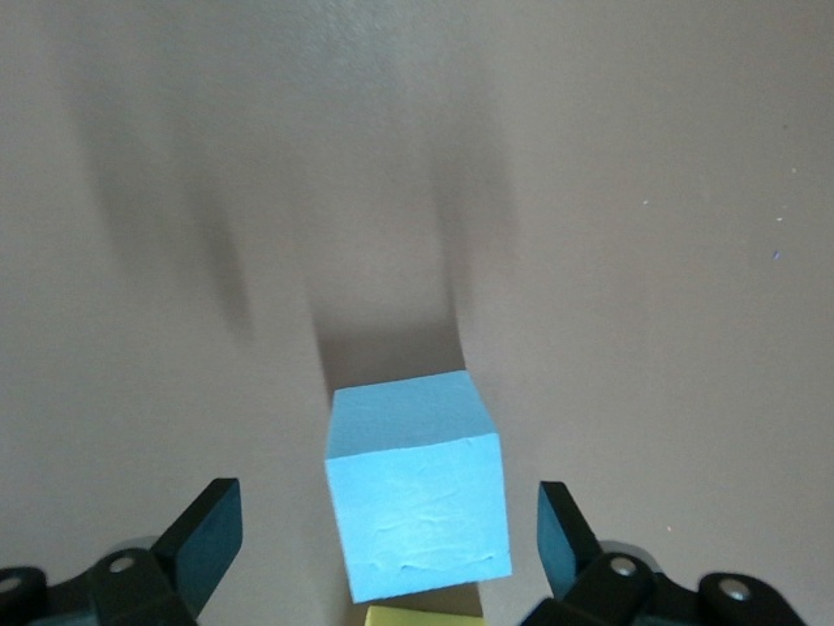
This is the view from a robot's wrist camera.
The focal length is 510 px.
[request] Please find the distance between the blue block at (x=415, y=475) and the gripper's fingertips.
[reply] 1.5 centimetres.
